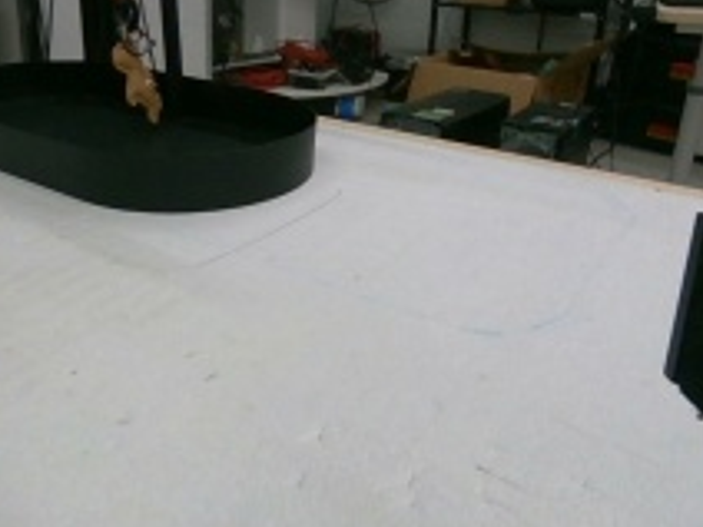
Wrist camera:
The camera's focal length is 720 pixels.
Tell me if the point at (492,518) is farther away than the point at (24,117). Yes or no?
no

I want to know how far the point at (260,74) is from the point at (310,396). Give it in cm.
284.0 cm

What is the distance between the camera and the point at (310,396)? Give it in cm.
22.2 cm

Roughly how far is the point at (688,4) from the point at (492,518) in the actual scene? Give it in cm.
137.0 cm

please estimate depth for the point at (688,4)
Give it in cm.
132.7 cm

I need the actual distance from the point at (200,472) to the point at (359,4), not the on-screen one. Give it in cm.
349.6 cm

